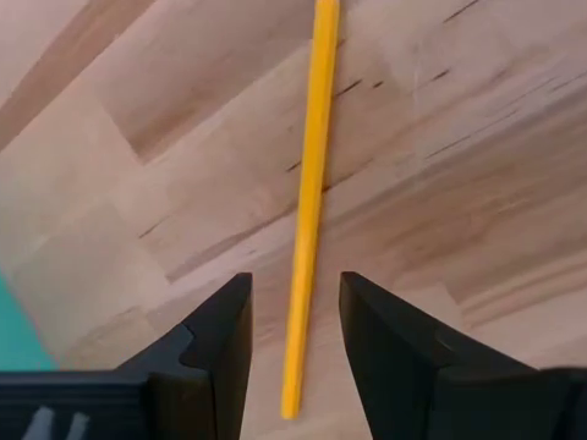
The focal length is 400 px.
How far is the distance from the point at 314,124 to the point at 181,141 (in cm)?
5.3

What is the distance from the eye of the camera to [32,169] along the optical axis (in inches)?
6.64

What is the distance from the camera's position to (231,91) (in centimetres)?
14.3

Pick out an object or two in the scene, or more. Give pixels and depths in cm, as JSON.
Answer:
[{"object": "desk", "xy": [500, 160], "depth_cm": 13.3}, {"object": "yellow pencil", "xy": [307, 197], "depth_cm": 14.4}]

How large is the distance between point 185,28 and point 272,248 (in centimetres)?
8.8

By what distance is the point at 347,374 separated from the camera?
0.17m

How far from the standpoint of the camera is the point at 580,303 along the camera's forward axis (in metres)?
0.14

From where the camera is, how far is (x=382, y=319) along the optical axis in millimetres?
79

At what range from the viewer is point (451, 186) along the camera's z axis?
13.8 centimetres

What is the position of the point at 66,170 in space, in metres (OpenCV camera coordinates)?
(-0.099, -0.022, 0.166)

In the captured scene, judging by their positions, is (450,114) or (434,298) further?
(434,298)

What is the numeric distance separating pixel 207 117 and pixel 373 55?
0.205 ft

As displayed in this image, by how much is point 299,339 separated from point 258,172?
0.07m

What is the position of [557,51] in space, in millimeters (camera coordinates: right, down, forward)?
(78, -50, 123)

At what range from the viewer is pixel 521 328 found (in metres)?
0.15

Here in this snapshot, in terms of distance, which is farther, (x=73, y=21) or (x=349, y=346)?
(x=73, y=21)

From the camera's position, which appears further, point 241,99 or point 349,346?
point 241,99

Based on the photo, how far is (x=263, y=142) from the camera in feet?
0.48
